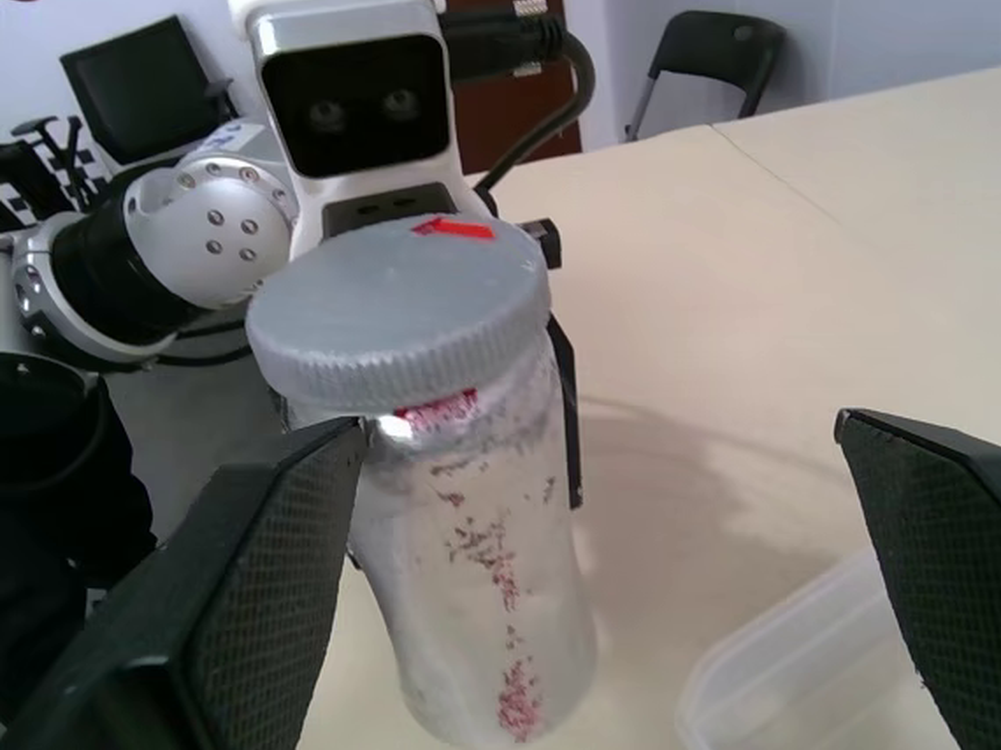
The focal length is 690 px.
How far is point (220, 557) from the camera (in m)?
0.062
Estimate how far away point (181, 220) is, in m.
0.248
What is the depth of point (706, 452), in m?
0.322
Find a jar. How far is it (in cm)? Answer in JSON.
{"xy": [462, 543], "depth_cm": 11.8}
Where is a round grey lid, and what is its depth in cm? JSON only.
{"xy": [411, 311], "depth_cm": 10.6}
